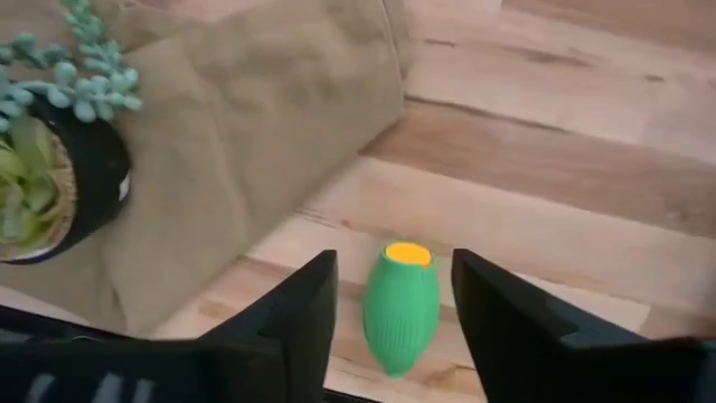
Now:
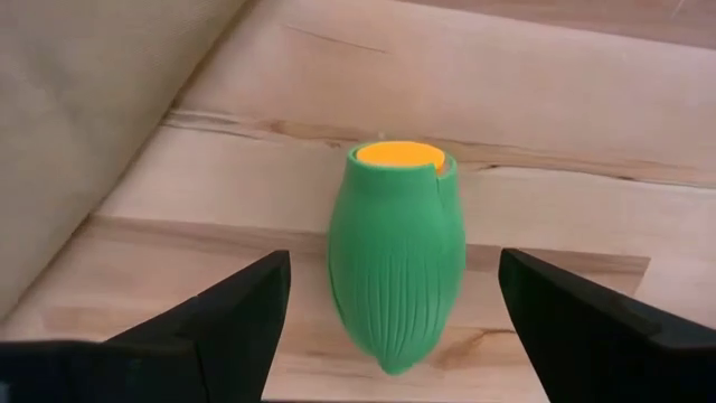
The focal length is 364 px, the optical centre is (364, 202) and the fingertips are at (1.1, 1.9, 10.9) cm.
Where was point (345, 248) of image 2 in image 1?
[372, 297]
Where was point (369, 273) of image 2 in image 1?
[383, 312]
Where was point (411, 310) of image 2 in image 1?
[401, 335]
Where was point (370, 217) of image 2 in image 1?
[386, 283]
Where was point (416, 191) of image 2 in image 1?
[408, 274]
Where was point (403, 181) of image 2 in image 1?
[405, 270]
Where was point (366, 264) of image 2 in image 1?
[381, 307]
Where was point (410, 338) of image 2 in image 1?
[399, 351]
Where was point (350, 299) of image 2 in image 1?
[372, 328]
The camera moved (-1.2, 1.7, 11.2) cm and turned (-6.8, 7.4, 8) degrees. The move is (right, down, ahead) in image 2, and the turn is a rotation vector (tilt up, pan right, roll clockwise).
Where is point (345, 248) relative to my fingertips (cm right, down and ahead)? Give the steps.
Match in image 1: (372, 297)
Lens distortion: small
Corrected for the turn = (372, 297) rotated by (6.8, -7.4, -8) degrees = (335, 254)
Disparity in x = 335 - 345 = -10 px
Pixels from centre = 335 - 364 = -29 px
Depth = (focal length * move right - pixels from centre * move ahead) / disparity = (364 * (-1.2) - (-29) * 11.2) / (-10) = (-436.8 - (-324.8)) / (-10) = -112 / (-10) = 11.2 cm
Right of the camera = (x - centre x) * depth / focal length = (345 - 364) * 11.2 / 364 = -0.6 cm
Down from the camera = (y - centre y) * depth / focal length = (248 - 202) * 11.2 / 364 = 1.4 cm
Offset = (right, down, depth) - fingertips = (-0.6, 1.4, 11.2) - (1.1, 1.9, 10.9) = (-1.7, -0.5, 0.3) cm
Between the fingers? yes
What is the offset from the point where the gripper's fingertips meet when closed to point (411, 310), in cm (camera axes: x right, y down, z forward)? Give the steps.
Match in image 1: (401, 335)
Lens distortion: small
Corrected for the turn = (401, 335) rotated by (6.8, -7.4, -8) degrees = (368, 284)
Disparity in x = 368 - 411 = -43 px
Pixels from centre = 368 - 364 = 4 px
Depth = (focal length * move right - pixels from centre * move ahead) / disparity = (364 * (-1.2) - 4 * 11.2) / (-43) = (-436.8 - 44.8) / (-43) = -481.6 / (-43) = 11.2 cm
Right of the camera = (x - centre x) * depth / focal length = (411 - 364) * 11.2 / 364 = 1.4 cm
Down from the camera = (y - centre y) * depth / focal length = (310 - 202) * 11.2 / 364 = 3.3 cm
Offset = (right, down, depth) - fingertips = (1.4, 3.3, 11.2) - (1.1, 1.9, 10.9) = (0.3, 1.4, 0.3) cm
Between the fingers? maybe
